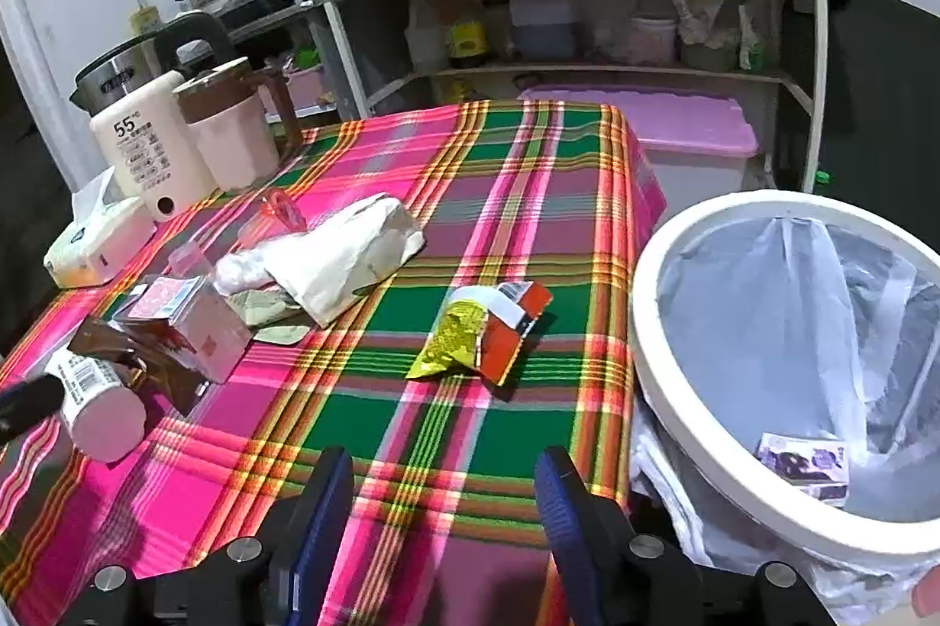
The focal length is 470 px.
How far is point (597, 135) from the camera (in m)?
0.353
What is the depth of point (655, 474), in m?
0.187
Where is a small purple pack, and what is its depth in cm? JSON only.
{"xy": [803, 466], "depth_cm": 22.9}
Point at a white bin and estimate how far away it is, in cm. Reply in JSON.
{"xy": [818, 516], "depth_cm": 11.1}
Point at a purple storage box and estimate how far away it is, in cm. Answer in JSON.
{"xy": [666, 134], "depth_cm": 74.7}
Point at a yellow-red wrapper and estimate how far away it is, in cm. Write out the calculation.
Position in the image: (482, 340)
Edge pixels: (438, 314), (520, 354)
Span in pixels = √((520 - 438)² + (354 - 314)²) = 91 px
Real span ≈ 3.8 cm
Distance from the camera = focal length · real span / span in pixels = 470 · 3.8 / 91 = 19.6 cm
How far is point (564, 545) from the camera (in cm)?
8.9
